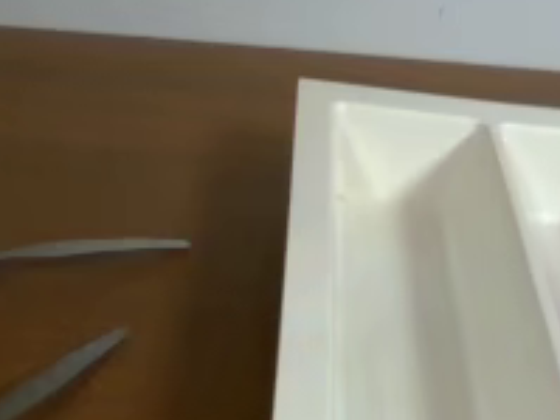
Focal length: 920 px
Question: Depth check: which is nearer the camera, the spot at (350, 339) or the spot at (226, 57)?
Answer: The spot at (350, 339)

Question: Compute the norm of the vector from the spot at (243, 125) to the spot at (350, 339).
Answer: 7.2 inches

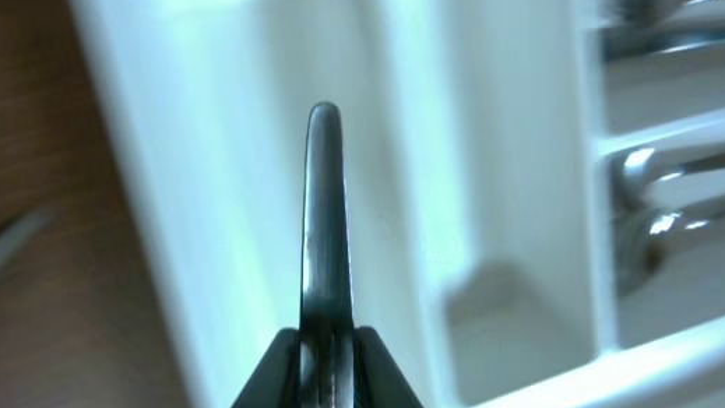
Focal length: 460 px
Question: Depth check: which is nearer the camera, the spot at (646, 32) or the spot at (84, 130)?
Answer: The spot at (84, 130)

Question: Compute the norm of the vector from the spot at (249, 73) to the spot at (104, 305).
Answer: 4.7 inches

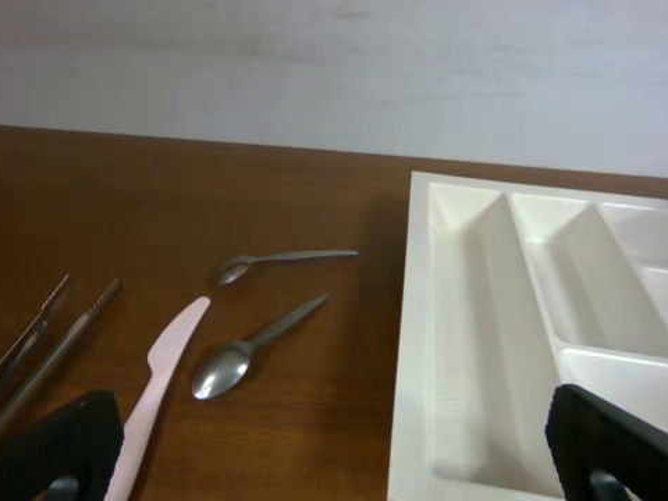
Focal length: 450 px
Question: Depth check: which is nearer the camera, the spot at (233, 419) or the spot at (201, 320)?
Answer: The spot at (233, 419)

Question: Compute the norm of the vector from the spot at (164, 458) to the spot at (233, 419).
Answer: 1.7 inches

